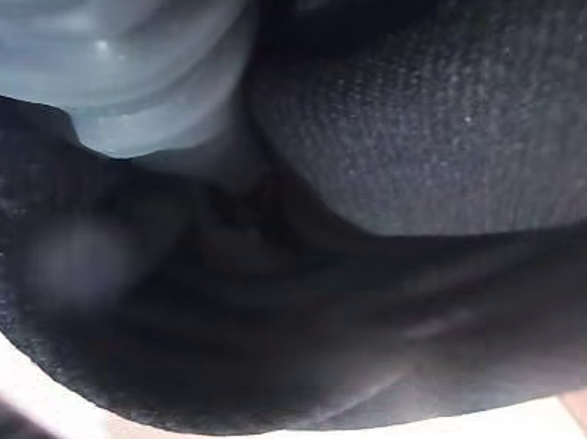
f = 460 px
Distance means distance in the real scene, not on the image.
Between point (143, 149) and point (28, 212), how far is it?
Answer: 0.7 in
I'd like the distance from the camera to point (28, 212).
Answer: 2.4 in
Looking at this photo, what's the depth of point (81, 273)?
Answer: 2.6 in
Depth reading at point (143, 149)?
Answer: 2.6 in
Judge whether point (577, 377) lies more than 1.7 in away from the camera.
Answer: Yes
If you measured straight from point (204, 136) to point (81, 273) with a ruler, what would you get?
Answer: 1.0 in
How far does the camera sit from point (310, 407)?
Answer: 2.8 in
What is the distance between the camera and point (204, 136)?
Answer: 2.7 in
